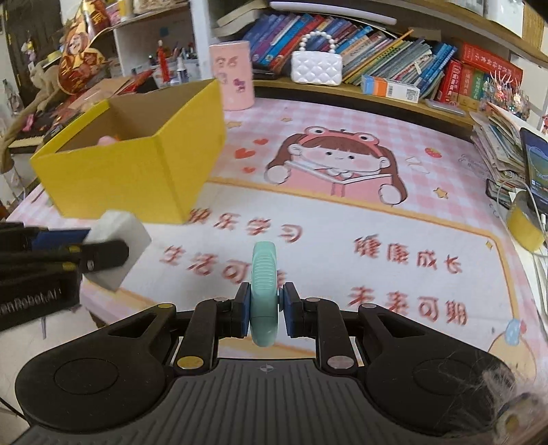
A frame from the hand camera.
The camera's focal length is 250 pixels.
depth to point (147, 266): 10 inches
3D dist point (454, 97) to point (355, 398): 31 inches
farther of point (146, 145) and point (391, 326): point (146, 145)
